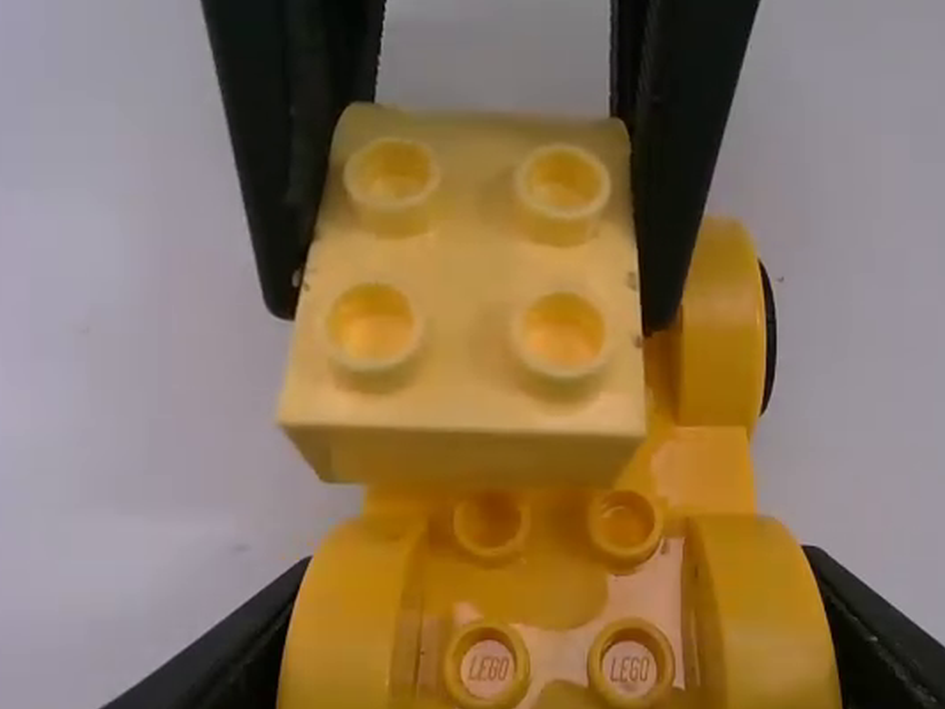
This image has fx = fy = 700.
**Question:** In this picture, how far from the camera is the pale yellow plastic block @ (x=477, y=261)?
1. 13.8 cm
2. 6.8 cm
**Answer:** 2

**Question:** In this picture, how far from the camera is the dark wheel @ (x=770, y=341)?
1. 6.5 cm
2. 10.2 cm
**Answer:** 2

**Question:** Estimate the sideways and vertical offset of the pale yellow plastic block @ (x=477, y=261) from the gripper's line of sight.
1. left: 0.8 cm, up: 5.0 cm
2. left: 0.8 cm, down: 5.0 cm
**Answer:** 1

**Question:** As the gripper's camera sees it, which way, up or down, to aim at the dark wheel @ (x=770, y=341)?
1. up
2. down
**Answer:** 1

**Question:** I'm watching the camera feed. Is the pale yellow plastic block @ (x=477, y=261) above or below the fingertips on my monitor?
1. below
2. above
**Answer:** 2

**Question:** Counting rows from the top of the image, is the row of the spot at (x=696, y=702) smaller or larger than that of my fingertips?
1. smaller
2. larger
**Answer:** 2

